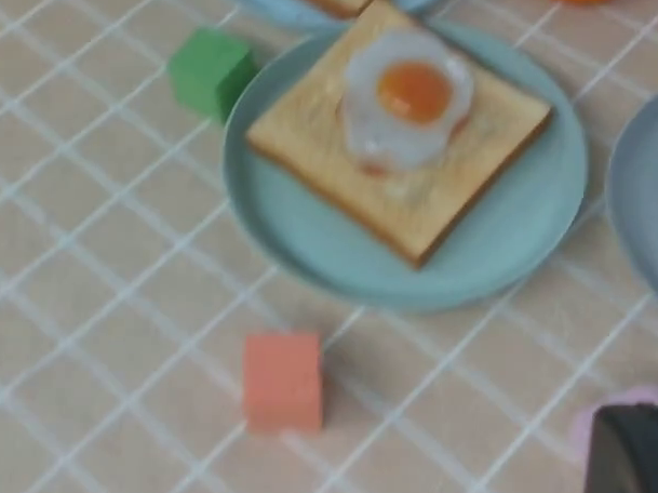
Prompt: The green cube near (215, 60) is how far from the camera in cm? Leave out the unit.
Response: 53.4

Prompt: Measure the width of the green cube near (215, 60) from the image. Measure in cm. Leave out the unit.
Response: 4.2

